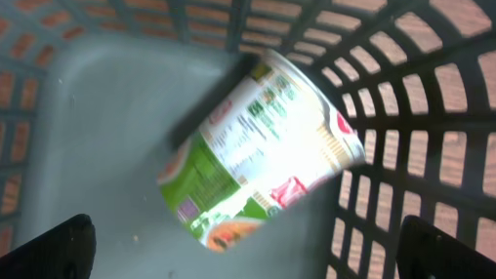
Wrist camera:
The depth of the basket at pixel (96, 109) is 249 millimeters.
I need to move sideways to line up with the basket at pixel (96, 109), and the move is 114 millimeters left.
